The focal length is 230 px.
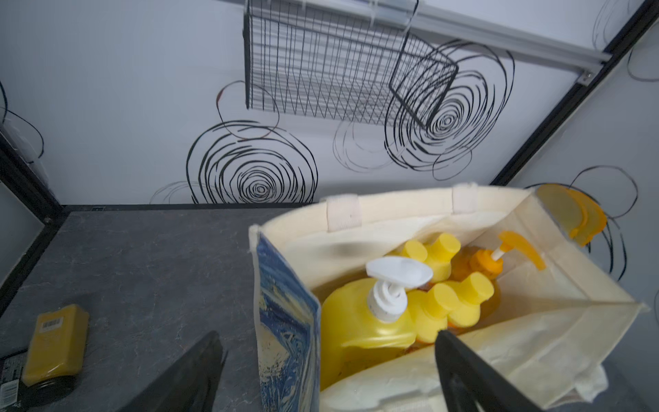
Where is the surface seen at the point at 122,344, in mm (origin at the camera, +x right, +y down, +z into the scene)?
(-314, 194, 351)

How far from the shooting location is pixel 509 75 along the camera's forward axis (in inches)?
20.74

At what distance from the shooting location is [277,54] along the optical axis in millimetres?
397

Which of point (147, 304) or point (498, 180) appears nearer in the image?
point (147, 304)

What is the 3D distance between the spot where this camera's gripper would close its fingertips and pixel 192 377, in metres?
0.05

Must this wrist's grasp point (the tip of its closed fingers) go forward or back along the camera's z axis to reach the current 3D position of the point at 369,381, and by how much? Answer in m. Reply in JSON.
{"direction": "forward", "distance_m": 0.081}

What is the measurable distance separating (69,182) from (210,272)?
360mm

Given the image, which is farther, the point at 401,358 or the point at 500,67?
the point at 500,67

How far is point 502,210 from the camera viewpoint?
0.30 metres

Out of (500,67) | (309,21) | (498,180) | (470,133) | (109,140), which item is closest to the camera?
(309,21)

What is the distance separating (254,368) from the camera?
366mm

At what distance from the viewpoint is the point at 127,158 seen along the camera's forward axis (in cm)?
48.5

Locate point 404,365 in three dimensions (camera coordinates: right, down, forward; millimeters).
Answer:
(66, 125, 196)

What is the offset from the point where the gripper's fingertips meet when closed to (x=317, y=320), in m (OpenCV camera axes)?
(-0.006, 0.012, 0.043)

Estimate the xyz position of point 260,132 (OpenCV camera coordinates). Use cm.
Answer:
(-14.8, -15.8, 51.0)

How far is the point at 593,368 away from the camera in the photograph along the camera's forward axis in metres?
0.19

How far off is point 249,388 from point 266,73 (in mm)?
494

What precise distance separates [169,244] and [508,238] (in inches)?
22.85

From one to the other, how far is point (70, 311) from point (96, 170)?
11.39 inches

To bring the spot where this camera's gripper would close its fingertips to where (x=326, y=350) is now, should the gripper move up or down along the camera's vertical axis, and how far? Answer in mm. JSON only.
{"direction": "down", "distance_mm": 86}

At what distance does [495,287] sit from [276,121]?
47.7 centimetres

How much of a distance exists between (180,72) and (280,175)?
27.5 cm

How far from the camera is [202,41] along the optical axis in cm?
37.9

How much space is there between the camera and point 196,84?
1.381 ft

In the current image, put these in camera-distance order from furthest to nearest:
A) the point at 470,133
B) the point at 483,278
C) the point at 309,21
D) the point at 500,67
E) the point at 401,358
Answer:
the point at 470,133
the point at 500,67
the point at 309,21
the point at 483,278
the point at 401,358

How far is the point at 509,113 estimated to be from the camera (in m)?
0.60

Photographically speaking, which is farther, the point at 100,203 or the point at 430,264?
the point at 100,203
